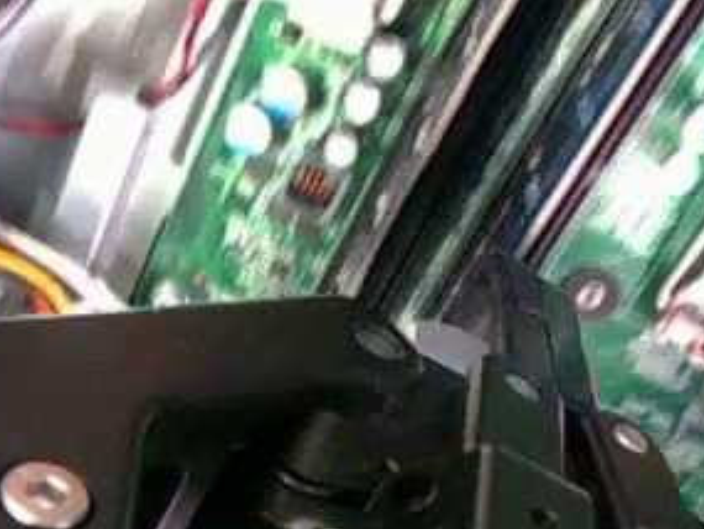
When point (62, 399) and point (198, 122) are compared by distance to the camera, the closer is point (62, 399).
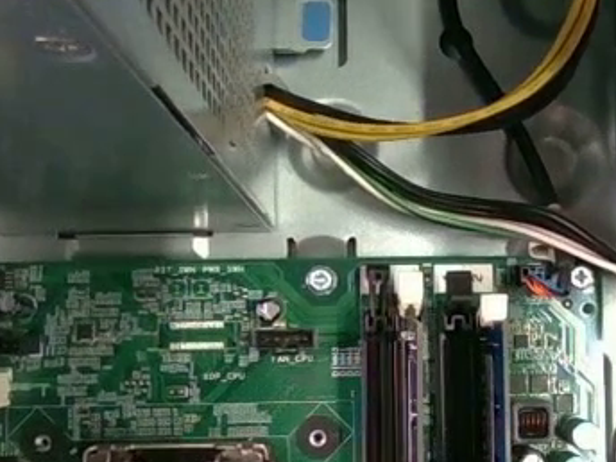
When point (240, 70) and point (471, 387) are compared by distance to the camera, the closer is point (240, 70).
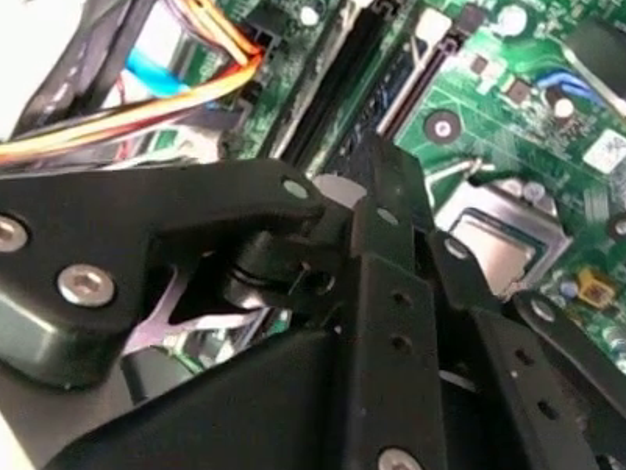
When point (478, 249) and point (378, 163) are compared by distance to the camera, the closer is point (378, 163).
